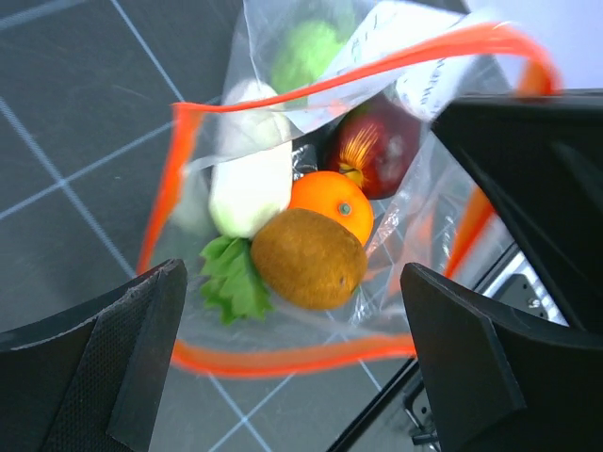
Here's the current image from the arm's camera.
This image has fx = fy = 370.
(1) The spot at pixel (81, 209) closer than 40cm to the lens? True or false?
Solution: true
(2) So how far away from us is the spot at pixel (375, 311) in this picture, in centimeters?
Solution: approximately 32.1cm
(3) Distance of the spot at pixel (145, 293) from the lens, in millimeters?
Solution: approximately 111mm
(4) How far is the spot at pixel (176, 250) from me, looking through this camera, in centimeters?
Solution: approximately 27.4cm
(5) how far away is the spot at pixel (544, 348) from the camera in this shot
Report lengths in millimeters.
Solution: approximately 65mm
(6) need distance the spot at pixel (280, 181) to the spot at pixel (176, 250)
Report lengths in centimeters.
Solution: approximately 9.9cm
